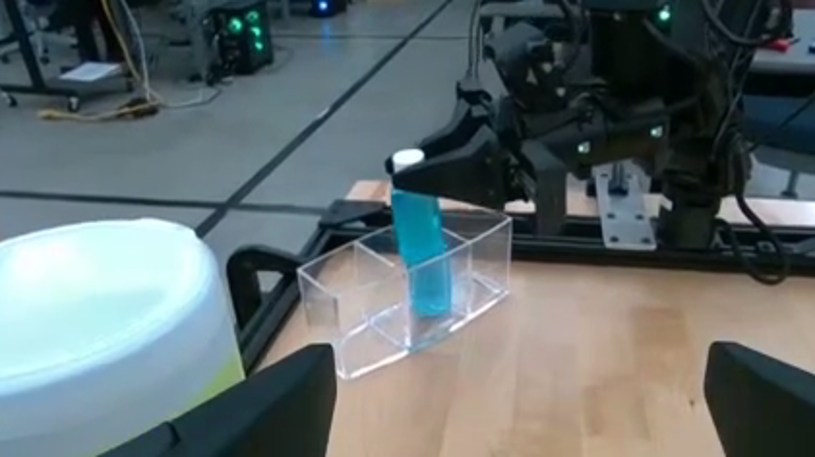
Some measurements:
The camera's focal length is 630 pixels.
1. If the gripper ignored the item closer to the image's bottom edge, which of the lime canister located at <53, 374> or the teal tube located at <419, 244> would it pick?
the teal tube
2. To push the lime canister located at <53, 374> away from the teal tube located at <419, 244>, which side of the lime canister located at <53, 374> does my hand go on, left or right, from the camera's view?
right
3. Starting from the centre of the picture, which direction leads toward the lime canister located at <53, 374>, left or right?
left
4. In the camera image, does the teal tube located at <419, 244> fail to be on the gripper's right?
yes
5. Suppose both were swapped for identical balls at the same spots. Which ball would appear larger, the teal tube located at <419, 244> or the lime canister located at <53, 374>?
the lime canister
